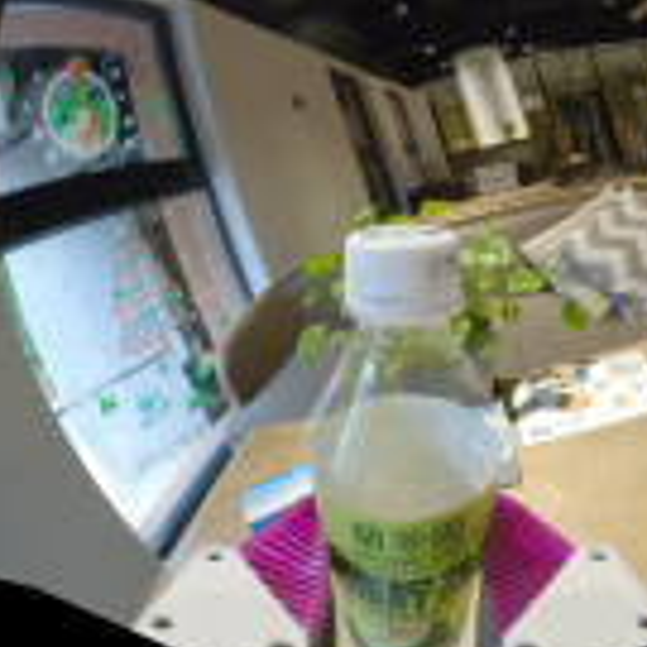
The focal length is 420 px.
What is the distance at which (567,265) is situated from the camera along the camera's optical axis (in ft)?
3.750

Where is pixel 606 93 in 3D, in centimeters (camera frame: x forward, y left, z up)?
(435.4, -389.4, 345.6)

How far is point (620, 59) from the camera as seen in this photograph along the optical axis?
157.52 inches

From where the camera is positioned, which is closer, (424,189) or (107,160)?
(107,160)

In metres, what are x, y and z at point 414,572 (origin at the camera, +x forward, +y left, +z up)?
(0.096, -0.021, -0.067)

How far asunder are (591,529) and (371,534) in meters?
0.329

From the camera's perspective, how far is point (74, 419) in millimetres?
1007

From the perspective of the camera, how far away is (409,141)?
17.256ft

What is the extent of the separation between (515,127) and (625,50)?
103.32 inches

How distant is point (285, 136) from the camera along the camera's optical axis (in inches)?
92.27

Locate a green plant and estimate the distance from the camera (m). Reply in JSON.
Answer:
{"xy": [486, 261], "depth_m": 0.462}

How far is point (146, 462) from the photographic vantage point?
3.946 feet

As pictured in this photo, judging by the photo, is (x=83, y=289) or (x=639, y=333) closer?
(x=639, y=333)

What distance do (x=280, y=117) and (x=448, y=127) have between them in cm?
446.9

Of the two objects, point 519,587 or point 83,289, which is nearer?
point 519,587

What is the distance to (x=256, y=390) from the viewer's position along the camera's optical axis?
140.7 cm

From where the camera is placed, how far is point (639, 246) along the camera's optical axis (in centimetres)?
97.1

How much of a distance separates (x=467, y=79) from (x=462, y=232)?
4071 mm

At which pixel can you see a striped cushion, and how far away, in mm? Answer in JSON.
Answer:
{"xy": [630, 246], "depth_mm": 987}

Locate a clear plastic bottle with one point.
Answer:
[409, 457]
